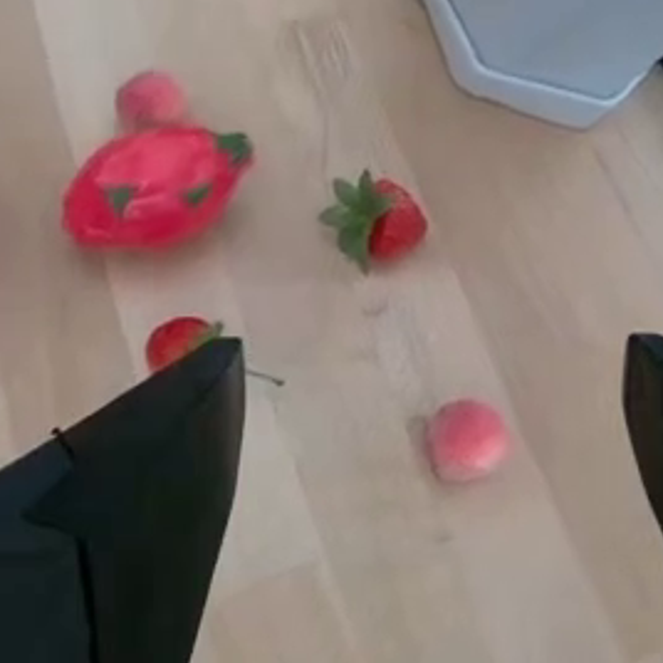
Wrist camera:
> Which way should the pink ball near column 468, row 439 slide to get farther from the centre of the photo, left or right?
Right.
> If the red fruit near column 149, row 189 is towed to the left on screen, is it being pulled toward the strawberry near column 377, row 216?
No.
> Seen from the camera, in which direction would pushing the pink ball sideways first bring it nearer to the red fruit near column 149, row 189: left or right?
Left.
